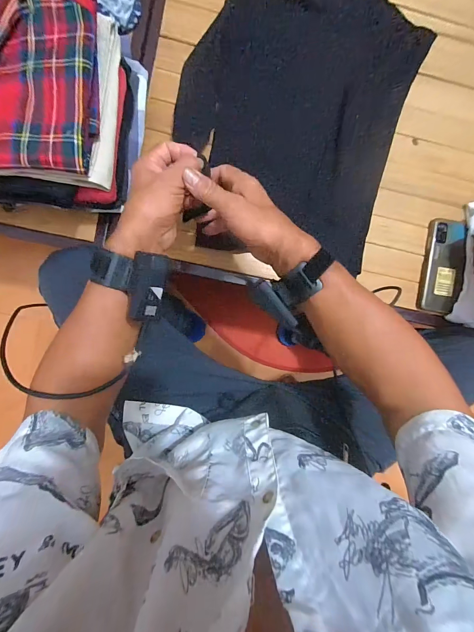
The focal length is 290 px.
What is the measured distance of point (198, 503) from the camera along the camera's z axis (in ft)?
0.817

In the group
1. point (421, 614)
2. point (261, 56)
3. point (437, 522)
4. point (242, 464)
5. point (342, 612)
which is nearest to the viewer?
point (421, 614)

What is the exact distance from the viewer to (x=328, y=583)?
0.634ft

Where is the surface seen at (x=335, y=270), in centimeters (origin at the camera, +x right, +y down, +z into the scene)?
(10.5, -4.8, 30.8)

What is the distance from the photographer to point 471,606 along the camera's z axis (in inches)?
6.00

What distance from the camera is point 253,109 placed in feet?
1.565

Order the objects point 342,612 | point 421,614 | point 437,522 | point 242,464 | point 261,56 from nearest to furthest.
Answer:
point 421,614
point 342,612
point 437,522
point 242,464
point 261,56

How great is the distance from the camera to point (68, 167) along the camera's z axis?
0.334 m

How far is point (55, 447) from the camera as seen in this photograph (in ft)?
0.835

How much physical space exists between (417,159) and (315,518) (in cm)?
59.4

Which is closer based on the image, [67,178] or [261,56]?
[67,178]

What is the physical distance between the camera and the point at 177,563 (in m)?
0.198

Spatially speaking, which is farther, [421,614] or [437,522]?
[437,522]

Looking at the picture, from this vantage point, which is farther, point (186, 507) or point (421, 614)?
point (186, 507)

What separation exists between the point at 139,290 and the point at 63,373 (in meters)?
0.115

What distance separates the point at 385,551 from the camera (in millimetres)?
185

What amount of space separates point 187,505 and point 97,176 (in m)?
0.388

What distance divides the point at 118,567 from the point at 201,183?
13.45 inches

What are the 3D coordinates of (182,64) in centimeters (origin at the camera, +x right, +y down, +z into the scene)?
(-8.9, -41.0, 46.4)

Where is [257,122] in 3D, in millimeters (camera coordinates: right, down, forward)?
(34, -326, 482)

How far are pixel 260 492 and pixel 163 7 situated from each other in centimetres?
70.5

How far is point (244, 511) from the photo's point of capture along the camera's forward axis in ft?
0.822

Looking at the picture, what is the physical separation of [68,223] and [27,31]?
0.754 feet
